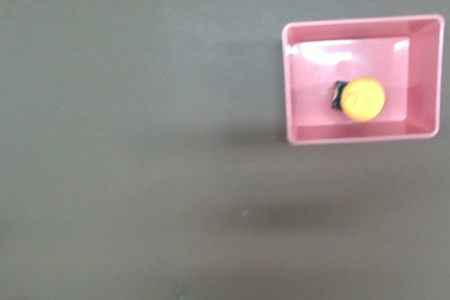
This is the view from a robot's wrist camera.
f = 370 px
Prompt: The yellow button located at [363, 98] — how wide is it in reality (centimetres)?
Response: 4.1 cm

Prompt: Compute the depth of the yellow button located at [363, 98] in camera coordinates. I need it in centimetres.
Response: 33.4 cm

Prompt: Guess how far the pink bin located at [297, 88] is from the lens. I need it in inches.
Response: 16.1 in

